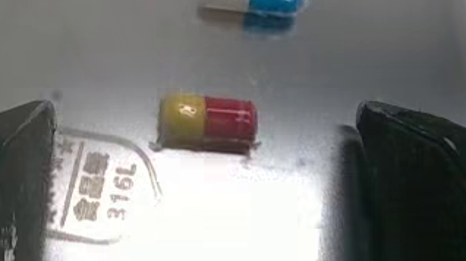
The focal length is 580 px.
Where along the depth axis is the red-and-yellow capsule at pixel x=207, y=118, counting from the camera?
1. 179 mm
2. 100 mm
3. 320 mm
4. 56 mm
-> 2.
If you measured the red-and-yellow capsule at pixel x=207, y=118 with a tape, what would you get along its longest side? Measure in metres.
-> 0.017 m
